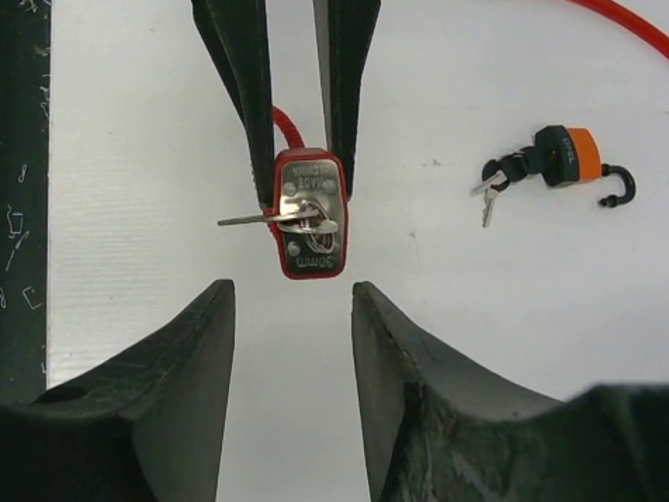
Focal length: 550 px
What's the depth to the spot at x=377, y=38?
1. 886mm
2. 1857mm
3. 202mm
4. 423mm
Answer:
4
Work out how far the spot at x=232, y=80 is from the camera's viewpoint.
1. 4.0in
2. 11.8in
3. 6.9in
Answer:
3
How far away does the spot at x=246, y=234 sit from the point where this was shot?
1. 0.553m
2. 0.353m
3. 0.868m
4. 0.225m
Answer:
2
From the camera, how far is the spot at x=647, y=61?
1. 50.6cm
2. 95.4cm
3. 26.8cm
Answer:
1
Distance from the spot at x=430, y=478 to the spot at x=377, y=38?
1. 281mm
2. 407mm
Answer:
2
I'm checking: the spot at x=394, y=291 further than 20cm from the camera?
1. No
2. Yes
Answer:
2
